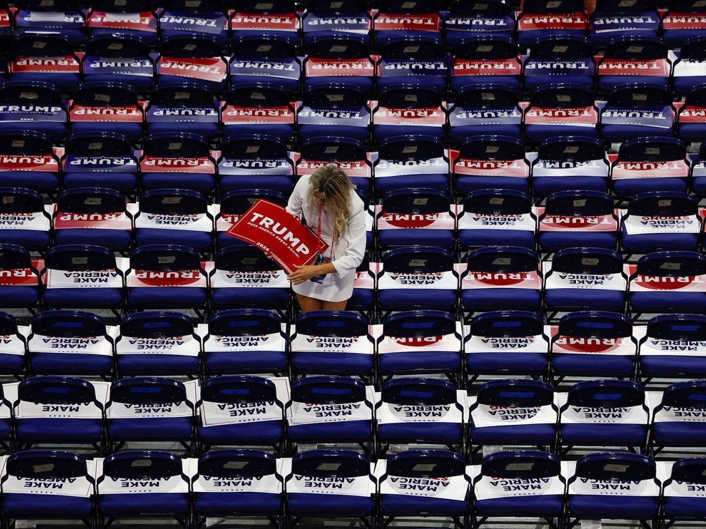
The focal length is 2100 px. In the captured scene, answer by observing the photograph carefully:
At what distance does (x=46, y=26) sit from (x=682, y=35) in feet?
18.9

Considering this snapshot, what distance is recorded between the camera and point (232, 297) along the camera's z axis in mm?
14684

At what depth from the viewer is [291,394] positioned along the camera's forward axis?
13.2 meters

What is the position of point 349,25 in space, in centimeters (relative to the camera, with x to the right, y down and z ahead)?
(-3, -216, 1903)

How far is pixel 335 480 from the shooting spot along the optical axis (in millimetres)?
12554

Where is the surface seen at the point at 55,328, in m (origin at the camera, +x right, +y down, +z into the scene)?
(-1.96, 0.42, 13.85)

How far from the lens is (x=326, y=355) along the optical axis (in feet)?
45.3

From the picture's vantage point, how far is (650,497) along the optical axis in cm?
1258

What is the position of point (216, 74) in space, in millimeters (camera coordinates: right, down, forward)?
(-1167, -1631, 17979)

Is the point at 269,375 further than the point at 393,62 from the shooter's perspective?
No

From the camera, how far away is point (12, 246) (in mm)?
14544

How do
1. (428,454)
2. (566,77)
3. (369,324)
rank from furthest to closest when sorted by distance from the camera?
(566,77), (369,324), (428,454)

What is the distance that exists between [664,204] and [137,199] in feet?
13.4

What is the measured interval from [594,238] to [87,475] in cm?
469

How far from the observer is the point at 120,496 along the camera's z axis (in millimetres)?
12494

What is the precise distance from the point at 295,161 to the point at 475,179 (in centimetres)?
143

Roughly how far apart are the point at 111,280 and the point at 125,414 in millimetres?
1703

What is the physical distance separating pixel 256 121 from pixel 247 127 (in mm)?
99

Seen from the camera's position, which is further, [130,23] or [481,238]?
[130,23]

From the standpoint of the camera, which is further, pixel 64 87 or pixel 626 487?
pixel 64 87

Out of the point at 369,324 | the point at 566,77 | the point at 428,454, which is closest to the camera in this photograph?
the point at 428,454

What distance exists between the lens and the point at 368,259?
50.0 ft

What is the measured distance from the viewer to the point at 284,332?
14084mm
